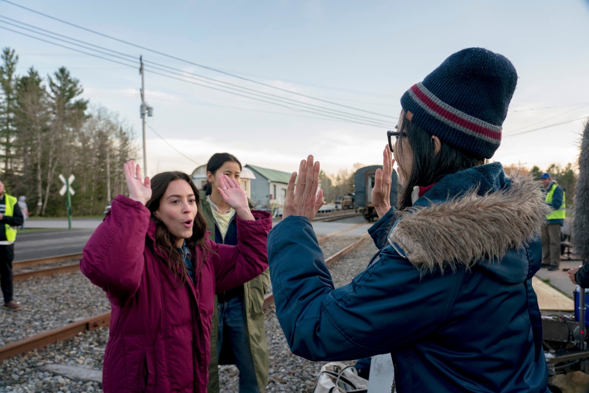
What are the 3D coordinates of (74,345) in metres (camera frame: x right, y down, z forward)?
(-2.66, 1.80, 4.62)

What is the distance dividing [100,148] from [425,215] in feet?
151

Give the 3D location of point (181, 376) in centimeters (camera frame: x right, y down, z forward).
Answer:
(-59, 93, 199)

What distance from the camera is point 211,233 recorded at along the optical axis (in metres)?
3.06

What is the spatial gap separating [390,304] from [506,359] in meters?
0.37

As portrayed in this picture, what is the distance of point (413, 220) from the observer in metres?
1.08

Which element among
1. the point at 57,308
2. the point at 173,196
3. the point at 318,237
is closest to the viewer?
the point at 173,196

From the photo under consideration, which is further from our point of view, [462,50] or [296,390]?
[296,390]

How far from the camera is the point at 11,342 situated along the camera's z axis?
4487 mm

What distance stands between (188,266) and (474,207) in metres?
1.72

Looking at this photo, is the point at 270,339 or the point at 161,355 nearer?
the point at 161,355

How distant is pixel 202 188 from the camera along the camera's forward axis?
3920mm

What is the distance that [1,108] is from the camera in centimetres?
3872

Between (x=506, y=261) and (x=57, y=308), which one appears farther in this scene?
(x=57, y=308)

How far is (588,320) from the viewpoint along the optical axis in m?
3.18

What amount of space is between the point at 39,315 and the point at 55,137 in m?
37.5

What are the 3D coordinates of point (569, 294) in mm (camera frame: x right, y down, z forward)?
(4781, 1708, 6674)

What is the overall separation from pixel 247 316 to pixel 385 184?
5.64 feet

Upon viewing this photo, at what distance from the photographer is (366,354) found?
109 cm

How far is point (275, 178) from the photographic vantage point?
42.5 m

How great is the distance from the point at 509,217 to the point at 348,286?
0.49 meters

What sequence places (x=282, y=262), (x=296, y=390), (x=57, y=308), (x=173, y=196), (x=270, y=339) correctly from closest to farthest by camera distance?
(x=282, y=262) < (x=173, y=196) < (x=296, y=390) < (x=270, y=339) < (x=57, y=308)

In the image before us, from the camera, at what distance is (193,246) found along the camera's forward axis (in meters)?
2.41
